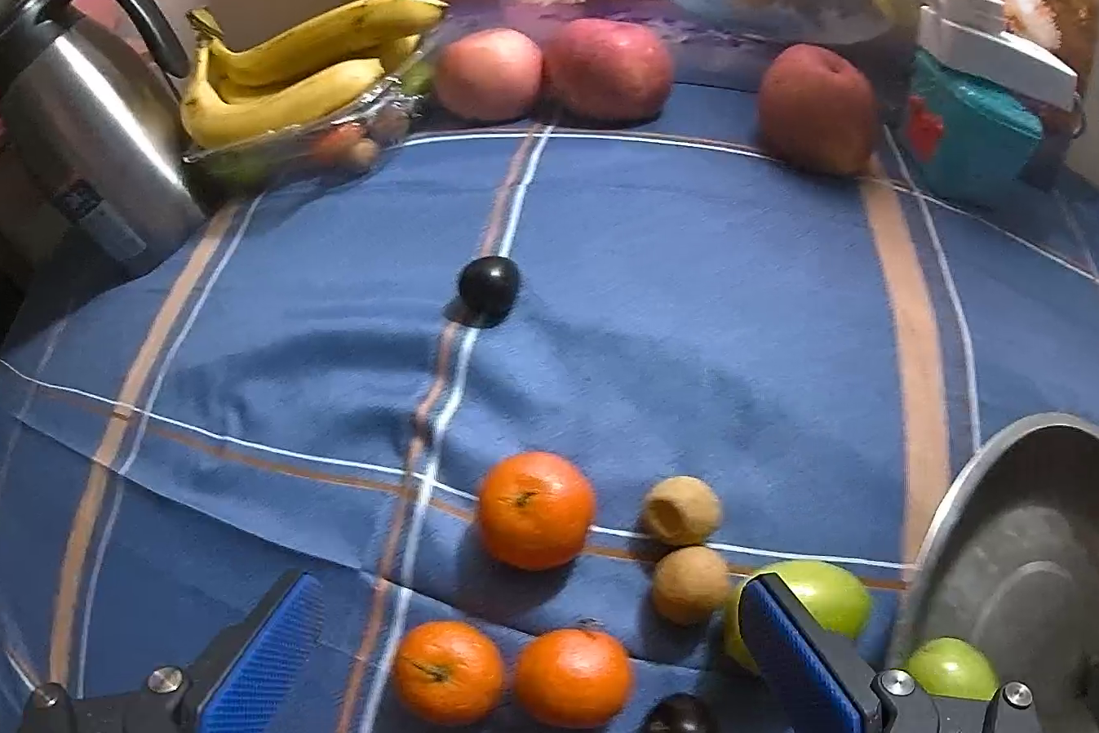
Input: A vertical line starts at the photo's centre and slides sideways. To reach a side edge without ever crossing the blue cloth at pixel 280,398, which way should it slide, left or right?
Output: right
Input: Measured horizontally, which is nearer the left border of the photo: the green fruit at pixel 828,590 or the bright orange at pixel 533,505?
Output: the bright orange
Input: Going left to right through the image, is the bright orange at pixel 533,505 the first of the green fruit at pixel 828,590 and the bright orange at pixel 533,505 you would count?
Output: yes
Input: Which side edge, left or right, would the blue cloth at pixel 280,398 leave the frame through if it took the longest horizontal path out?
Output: right
